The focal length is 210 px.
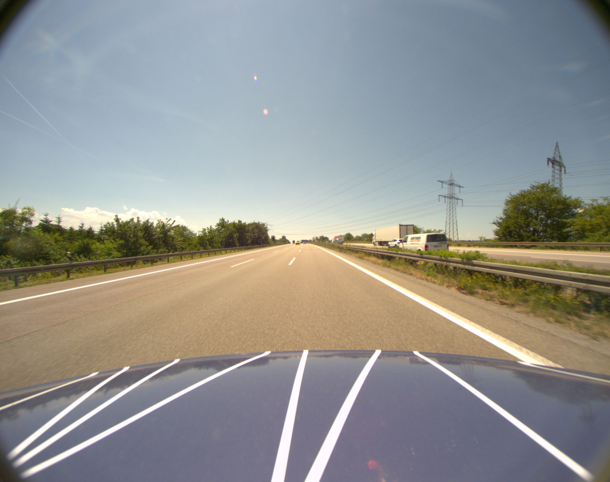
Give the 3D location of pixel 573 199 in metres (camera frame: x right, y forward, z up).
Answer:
(31.20, 24.99, 5.09)

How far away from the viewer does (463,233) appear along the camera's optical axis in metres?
13.2

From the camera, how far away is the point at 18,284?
10835mm

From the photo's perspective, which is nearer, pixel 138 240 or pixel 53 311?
pixel 53 311

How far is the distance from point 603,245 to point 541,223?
378 inches

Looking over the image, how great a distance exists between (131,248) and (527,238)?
142 feet

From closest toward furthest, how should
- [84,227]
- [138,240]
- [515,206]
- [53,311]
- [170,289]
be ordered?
[53,311], [170,289], [138,240], [515,206], [84,227]

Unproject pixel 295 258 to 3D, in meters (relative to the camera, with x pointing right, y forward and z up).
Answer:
(-0.96, 19.41, -1.39)

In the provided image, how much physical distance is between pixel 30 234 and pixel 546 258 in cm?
3445

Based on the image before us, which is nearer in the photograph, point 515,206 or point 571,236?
point 571,236

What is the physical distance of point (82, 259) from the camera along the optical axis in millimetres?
15488

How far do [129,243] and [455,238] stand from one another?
26334 mm

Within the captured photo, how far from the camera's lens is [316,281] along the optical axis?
27.9 feet

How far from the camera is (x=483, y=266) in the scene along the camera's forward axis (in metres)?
6.61

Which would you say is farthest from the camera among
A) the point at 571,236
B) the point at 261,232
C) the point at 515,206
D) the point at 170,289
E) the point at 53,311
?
the point at 261,232

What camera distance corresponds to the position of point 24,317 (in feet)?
17.6

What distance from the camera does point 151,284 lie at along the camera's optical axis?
9276 mm

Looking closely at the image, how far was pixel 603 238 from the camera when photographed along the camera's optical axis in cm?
1918

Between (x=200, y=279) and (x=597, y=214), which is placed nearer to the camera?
(x=200, y=279)

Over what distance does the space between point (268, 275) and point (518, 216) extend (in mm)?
34267

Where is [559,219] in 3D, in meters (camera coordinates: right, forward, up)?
(29.53, 24.92, 2.75)

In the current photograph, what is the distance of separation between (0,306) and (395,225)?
1688 inches

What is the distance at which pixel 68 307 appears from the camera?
6116 millimetres
